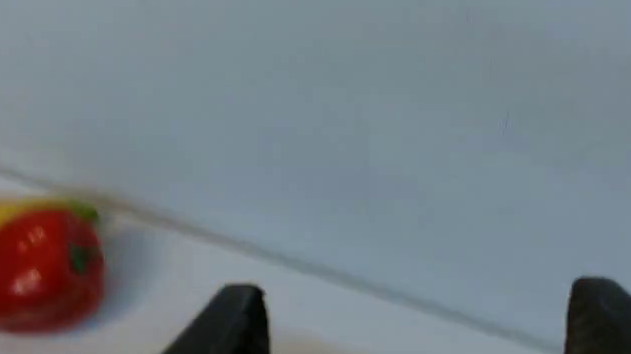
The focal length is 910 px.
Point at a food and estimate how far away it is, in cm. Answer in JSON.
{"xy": [33, 273], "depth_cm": 61.7}
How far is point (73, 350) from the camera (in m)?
0.64
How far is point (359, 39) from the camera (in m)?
0.49
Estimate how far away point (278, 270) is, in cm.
69.8
